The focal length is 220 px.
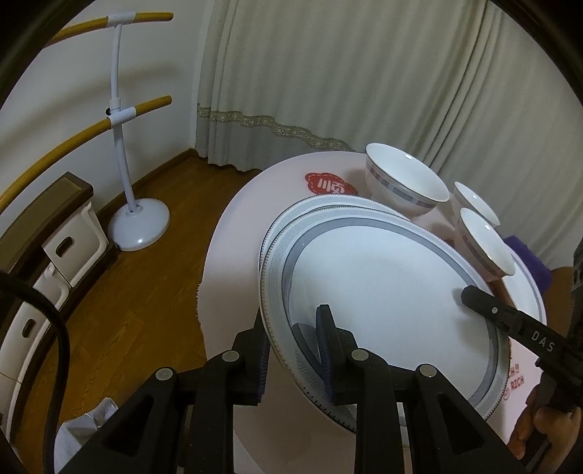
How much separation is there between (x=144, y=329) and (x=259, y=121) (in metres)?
1.33

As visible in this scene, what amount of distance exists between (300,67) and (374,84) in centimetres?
40.9

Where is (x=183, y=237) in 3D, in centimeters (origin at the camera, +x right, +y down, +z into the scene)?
(-57.3, -7.6, 114.8)

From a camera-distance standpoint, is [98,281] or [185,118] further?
[185,118]

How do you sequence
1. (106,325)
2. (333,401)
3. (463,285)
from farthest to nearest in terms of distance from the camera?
(106,325) > (463,285) > (333,401)

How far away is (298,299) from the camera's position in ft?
0.45

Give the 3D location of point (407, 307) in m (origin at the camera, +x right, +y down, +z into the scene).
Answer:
(0.094, 0.045, 0.163)

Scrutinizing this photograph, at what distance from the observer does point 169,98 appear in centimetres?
84.2

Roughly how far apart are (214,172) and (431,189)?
159.8 cm

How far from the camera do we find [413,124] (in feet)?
3.02

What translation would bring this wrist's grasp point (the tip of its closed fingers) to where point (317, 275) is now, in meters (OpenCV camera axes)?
(0.020, -0.018, 0.026)

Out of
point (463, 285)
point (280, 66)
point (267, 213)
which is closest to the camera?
point (463, 285)

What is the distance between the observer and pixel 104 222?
1067 millimetres

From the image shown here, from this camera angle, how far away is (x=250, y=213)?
235 millimetres

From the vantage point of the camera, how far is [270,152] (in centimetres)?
143.6

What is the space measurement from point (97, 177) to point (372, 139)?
1.58 m

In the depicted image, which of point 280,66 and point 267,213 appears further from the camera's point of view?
point 280,66

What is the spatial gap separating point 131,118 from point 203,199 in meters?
0.73

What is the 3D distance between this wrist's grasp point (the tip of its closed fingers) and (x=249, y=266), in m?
0.07

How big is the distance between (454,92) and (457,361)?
118.0 centimetres

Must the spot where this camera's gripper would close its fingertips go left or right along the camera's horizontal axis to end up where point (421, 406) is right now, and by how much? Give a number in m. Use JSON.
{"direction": "right", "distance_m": 0.042}

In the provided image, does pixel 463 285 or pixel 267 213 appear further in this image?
pixel 267 213

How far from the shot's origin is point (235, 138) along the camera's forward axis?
1.43 metres

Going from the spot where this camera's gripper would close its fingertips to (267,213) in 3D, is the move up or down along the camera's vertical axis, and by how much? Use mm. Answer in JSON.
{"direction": "up", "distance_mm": 74}

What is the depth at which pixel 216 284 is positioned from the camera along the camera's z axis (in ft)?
0.56

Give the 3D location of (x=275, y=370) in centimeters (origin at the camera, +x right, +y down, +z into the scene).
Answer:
(-0.9, 7.7, 13.5)

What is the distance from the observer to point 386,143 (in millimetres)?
1076
